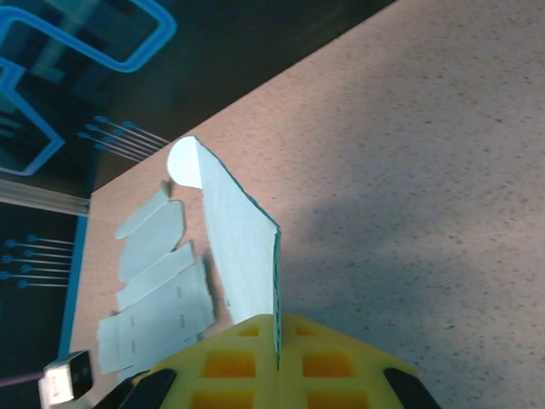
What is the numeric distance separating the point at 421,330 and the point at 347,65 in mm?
301

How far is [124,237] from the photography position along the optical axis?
2.211 ft

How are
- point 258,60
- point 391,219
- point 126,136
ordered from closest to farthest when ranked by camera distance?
1. point 391,219
2. point 258,60
3. point 126,136

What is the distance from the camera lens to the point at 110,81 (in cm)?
47.9

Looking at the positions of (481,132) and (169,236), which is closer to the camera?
(481,132)

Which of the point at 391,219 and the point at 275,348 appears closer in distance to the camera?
the point at 275,348

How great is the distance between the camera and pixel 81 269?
0.79m

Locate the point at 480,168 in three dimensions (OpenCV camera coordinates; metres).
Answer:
(0.175, -0.033, 0.279)

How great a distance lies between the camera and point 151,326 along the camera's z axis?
21.41 inches

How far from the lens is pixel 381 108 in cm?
35.4

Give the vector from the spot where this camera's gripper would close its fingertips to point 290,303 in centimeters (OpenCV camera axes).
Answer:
(1.8, 7.3, 28.2)

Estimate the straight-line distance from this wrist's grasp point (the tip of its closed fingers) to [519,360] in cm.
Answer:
23.6

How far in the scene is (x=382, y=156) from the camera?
341mm

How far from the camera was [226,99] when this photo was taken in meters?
0.52

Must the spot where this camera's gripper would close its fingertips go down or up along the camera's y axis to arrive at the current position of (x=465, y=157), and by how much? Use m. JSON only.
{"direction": "up", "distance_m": 0.079}

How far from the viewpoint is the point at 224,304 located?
444mm

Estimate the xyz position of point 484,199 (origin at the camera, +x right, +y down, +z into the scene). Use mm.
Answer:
(173, -7, 272)

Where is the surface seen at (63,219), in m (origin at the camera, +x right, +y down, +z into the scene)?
(-0.558, 0.030, 0.877)

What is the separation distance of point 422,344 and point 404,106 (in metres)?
0.23

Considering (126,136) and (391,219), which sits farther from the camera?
(126,136)

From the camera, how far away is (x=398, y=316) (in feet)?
0.97

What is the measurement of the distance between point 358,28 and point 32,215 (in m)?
0.86

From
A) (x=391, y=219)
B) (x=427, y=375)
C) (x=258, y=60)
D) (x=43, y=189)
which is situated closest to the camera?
(x=427, y=375)

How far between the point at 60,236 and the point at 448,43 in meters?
0.93

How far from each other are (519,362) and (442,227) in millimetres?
111

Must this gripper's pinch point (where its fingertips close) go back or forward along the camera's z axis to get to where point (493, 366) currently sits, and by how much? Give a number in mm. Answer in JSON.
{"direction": "forward", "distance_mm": 151}

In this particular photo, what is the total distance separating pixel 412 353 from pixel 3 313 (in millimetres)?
857
